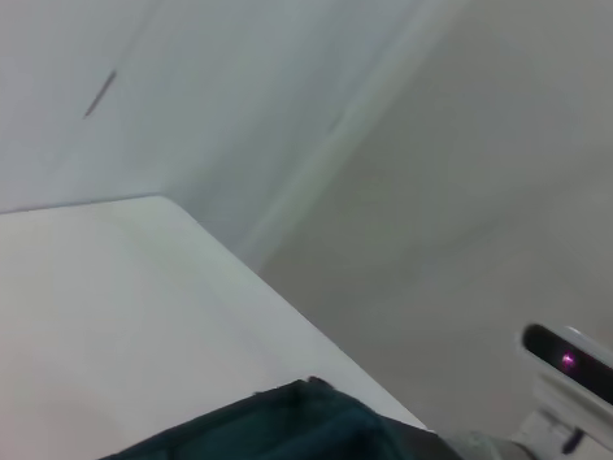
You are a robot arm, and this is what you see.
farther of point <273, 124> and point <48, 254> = point <273, 124>
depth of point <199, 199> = 105.3 cm
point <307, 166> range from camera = 143.4 cm
